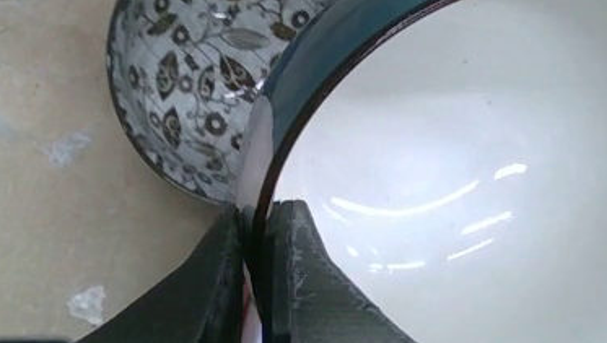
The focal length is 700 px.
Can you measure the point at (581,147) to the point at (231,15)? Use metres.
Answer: Close to 0.178 m.
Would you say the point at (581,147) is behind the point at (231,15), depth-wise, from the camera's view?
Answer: no
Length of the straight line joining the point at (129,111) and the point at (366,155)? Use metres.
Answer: I get 0.121 m.
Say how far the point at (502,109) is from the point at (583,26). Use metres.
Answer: Roughly 0.028 m.
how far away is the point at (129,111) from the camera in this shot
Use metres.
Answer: I'd say 0.257 m.
